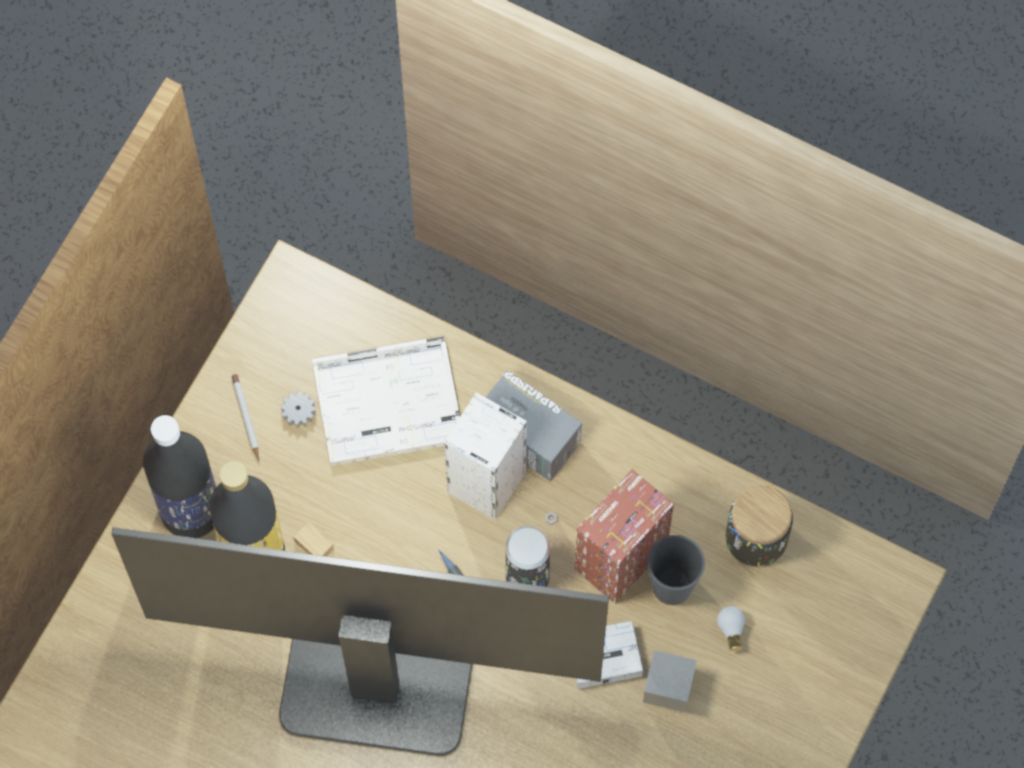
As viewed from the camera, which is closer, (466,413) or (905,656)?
(466,413)

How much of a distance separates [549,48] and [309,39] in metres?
1.03

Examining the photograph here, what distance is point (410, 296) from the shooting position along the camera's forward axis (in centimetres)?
471.9

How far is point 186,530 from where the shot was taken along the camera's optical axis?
3809mm

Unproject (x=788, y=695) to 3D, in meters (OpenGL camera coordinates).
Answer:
(0.331, -0.373, -3.773)

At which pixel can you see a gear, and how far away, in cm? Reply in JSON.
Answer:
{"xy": [298, 410], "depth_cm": 388.0}

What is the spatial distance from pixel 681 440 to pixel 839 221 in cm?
34.3

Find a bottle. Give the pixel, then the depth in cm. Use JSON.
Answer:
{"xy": [245, 510], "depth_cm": 361.8}

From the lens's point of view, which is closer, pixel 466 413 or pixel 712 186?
pixel 466 413

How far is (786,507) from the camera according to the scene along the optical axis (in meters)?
3.75

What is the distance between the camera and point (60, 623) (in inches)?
149.84

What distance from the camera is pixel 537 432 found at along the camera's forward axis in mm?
3809

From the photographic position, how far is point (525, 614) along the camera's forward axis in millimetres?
3414

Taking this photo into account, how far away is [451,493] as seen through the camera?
3855mm

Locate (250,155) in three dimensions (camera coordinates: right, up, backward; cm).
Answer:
(-39.9, 34.8, -480.0)

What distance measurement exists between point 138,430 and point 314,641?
2.177 feet

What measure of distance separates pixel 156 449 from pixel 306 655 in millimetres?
334

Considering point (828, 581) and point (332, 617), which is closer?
point (332, 617)

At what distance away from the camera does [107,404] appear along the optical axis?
4.02m
